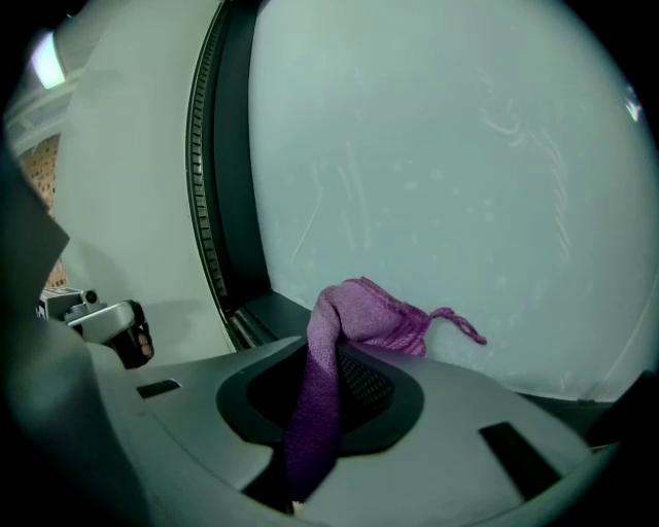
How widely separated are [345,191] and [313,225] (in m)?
0.045

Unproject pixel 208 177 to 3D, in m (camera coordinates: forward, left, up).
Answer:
(0.172, 0.174, 0.122)

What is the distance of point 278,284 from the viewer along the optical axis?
223 mm

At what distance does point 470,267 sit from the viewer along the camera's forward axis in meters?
0.065

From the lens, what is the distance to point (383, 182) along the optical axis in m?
0.085

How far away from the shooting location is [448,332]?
0.261ft

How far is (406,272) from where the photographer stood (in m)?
0.091

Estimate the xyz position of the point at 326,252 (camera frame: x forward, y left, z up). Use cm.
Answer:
(13.6, 0.3, 0.9)

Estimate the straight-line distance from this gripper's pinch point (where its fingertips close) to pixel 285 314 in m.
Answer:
0.093

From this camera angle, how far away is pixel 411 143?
0.066 metres

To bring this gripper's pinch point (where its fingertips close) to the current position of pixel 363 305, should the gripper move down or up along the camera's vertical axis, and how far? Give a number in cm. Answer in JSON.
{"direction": "up", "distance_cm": 2.3}

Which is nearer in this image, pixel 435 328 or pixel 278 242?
pixel 435 328

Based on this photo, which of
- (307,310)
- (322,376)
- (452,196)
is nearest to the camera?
(452,196)

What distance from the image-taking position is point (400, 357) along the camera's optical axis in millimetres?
71

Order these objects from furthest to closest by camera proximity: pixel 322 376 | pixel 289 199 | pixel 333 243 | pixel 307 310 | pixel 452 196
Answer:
1. pixel 307 310
2. pixel 289 199
3. pixel 333 243
4. pixel 322 376
5. pixel 452 196

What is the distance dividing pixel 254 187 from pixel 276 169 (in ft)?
0.220

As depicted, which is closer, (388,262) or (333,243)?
(388,262)

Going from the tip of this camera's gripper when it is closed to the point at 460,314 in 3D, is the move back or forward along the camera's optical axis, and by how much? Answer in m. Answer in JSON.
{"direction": "back", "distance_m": 0.034}

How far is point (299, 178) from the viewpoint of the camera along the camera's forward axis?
0.439 feet

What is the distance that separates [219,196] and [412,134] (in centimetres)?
24.0

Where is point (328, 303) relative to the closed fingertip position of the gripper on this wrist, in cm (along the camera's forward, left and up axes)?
(0.3, -0.6, 2.4)

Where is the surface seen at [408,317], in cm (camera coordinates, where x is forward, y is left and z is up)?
(10.0, -5.5, -3.9)

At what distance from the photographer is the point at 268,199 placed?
18.1 cm

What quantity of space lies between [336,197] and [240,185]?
0.569ft

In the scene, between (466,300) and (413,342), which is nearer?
(466,300)

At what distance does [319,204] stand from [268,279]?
0.167m
